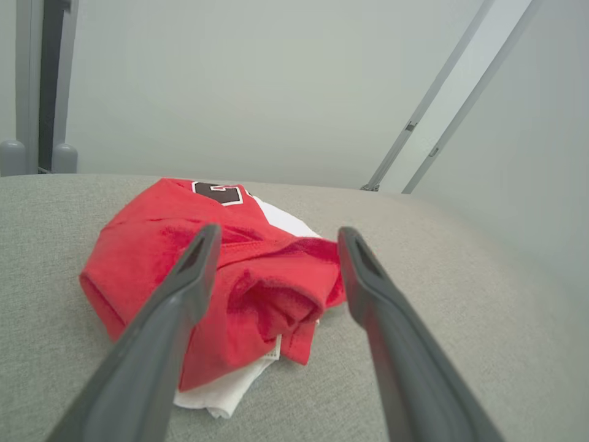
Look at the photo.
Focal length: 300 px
### Is it point (446, 135) or point (259, 263) that's closer to the camera?
[1] point (259, 263)
[2] point (446, 135)
1

### Is it point (398, 149) or point (100, 264) that's closer to the camera?
[1] point (100, 264)
[2] point (398, 149)
1

### Is it point (87, 19) or point (283, 380) that's closer to the camera?
[1] point (87, 19)
[2] point (283, 380)
2

### What's the distance from my viewpoint to point (459, 109)?
[1] 534 mm
[2] 1058 mm
2

